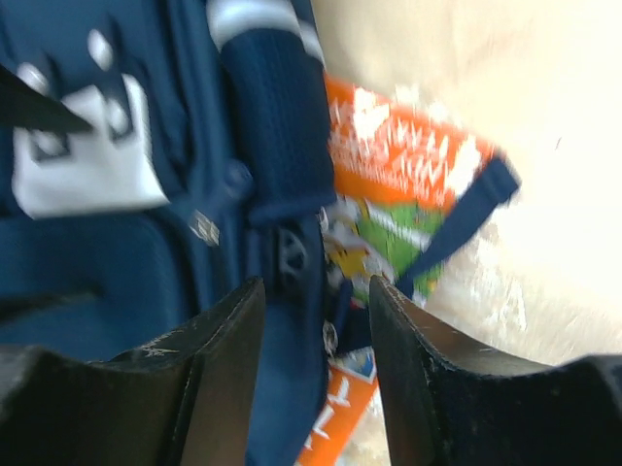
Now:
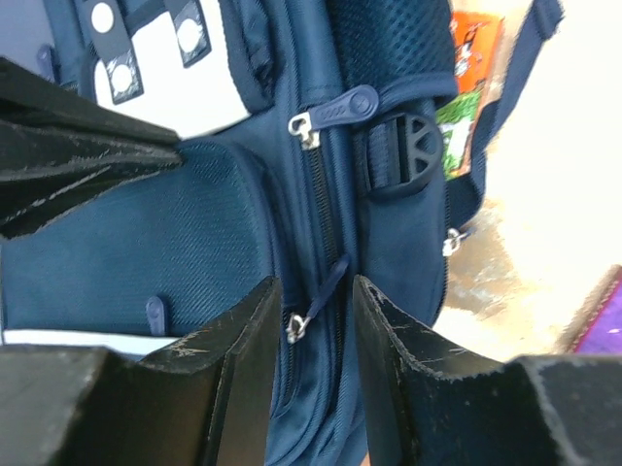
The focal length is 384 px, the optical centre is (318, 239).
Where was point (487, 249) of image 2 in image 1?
hidden
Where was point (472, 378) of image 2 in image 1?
on the gripper
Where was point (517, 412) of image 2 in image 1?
on the gripper
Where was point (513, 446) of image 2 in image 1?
on the gripper
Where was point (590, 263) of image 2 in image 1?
hidden
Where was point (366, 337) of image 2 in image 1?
on the gripper
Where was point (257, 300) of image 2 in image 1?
on the gripper
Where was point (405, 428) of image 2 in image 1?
on the gripper
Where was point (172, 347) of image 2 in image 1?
on the gripper
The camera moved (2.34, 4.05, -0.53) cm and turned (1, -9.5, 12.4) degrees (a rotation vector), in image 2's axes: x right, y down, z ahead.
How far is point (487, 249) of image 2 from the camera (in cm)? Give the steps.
In image 1: hidden, so can't triangulate
Estimated depth ≈ 20.2 cm
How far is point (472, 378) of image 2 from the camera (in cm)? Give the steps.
In image 1: it moves with the camera, so can't triangulate
Estimated depth ≈ 4.0 cm
